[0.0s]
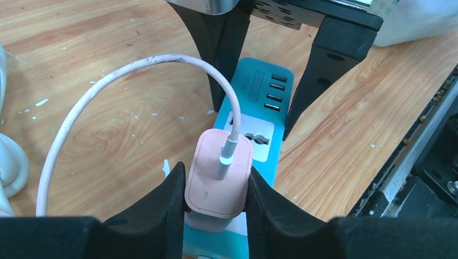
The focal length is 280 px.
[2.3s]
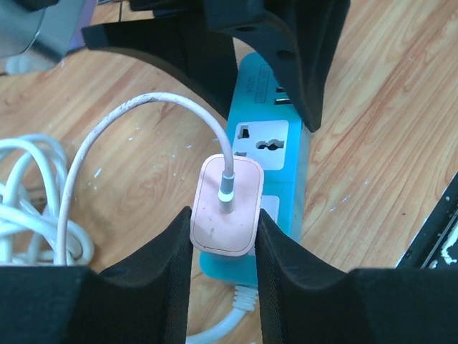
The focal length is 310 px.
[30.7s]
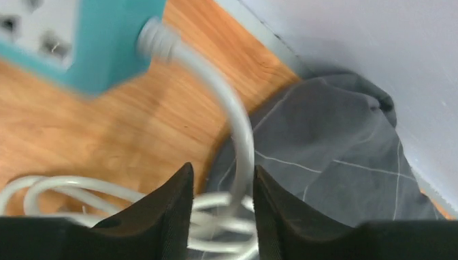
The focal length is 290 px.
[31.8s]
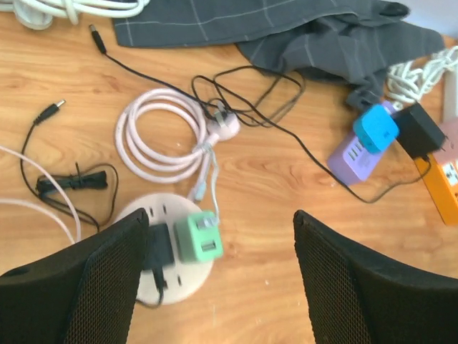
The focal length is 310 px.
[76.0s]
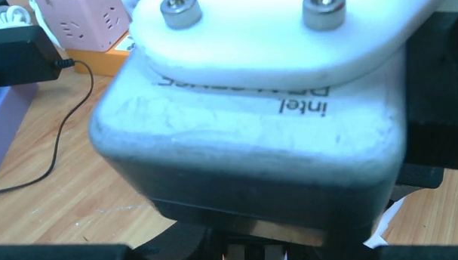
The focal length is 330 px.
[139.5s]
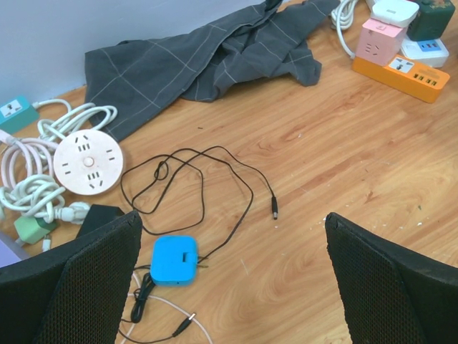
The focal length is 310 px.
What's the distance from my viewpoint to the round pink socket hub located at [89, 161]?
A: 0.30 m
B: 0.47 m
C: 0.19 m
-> B
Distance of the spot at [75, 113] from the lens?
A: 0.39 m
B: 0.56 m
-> B
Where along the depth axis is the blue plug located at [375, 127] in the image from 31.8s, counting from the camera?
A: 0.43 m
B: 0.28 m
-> A
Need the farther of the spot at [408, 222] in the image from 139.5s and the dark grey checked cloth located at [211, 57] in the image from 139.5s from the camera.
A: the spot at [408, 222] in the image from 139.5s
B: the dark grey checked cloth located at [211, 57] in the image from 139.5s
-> B
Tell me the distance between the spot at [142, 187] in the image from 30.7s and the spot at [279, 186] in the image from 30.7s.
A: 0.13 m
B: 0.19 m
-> A
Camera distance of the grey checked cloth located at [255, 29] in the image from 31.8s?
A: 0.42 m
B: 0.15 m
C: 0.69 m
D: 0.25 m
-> A
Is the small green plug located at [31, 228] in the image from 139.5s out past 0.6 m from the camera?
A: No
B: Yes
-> A
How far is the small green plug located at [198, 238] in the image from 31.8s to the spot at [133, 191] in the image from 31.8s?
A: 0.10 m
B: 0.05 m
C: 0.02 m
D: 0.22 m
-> A
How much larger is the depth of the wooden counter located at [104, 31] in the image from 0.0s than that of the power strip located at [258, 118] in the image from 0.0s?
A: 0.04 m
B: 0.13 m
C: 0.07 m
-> A
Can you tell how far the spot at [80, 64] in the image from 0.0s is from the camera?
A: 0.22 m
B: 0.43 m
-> A
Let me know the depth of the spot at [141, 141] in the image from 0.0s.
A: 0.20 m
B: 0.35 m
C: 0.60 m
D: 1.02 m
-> A
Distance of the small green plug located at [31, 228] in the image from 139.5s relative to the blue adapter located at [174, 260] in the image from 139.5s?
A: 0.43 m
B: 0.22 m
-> B
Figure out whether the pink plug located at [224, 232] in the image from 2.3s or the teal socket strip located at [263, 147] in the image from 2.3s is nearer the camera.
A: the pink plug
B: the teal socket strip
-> A
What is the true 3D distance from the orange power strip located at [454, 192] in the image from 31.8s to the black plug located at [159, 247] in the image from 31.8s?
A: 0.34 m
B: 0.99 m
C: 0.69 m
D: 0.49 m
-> D
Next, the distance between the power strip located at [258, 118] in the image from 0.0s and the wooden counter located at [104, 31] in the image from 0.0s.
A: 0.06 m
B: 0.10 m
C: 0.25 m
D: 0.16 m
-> D
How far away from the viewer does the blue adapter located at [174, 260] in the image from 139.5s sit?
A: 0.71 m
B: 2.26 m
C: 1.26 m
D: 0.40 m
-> D
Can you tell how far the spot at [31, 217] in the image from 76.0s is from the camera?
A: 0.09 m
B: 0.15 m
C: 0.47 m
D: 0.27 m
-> D
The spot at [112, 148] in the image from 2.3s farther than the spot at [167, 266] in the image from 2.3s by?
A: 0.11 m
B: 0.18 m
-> B
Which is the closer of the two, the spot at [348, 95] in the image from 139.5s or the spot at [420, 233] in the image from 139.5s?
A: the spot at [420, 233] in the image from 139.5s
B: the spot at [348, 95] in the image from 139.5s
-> A
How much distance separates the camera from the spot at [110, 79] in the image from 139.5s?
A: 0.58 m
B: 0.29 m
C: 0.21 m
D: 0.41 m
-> A
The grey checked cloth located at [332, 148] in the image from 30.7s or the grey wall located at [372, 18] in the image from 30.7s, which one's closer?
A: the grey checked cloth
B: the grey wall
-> B
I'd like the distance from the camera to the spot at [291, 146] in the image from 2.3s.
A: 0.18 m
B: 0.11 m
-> A
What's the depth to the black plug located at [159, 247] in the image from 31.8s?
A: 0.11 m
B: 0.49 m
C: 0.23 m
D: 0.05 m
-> C
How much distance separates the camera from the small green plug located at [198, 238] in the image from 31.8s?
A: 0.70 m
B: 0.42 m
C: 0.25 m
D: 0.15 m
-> C
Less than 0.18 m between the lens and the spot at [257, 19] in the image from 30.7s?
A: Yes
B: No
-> B
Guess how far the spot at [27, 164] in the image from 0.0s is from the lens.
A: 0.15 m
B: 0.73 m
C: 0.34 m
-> A
